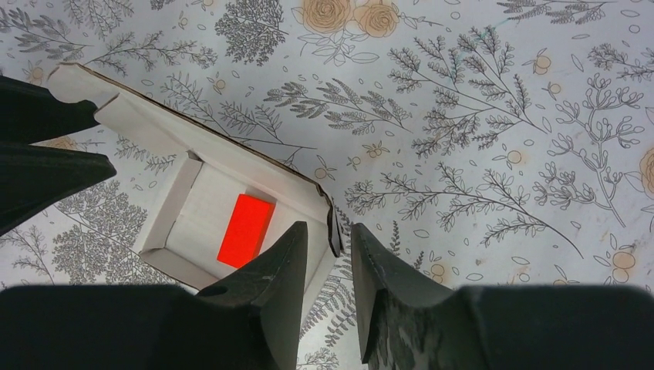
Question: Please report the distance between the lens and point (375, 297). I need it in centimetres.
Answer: Around 7.2 cm

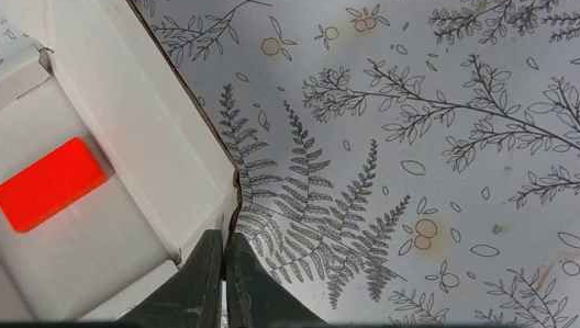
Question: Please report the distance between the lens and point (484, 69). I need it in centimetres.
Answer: Around 20.7 cm

